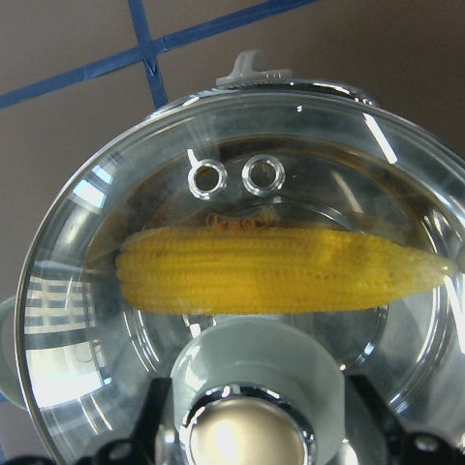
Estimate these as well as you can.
Question: In gripper-forward terms, how far away is the corn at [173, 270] from the tips in centimeters? Format: JSON
Answer: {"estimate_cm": 9.0}

Question: how much do we translate the arm in the plane at right angles to the fingers to target the corn
In centimeters, please. Format: JSON Positive means left and down.
Answer: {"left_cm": 4.0, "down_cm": -3.0}

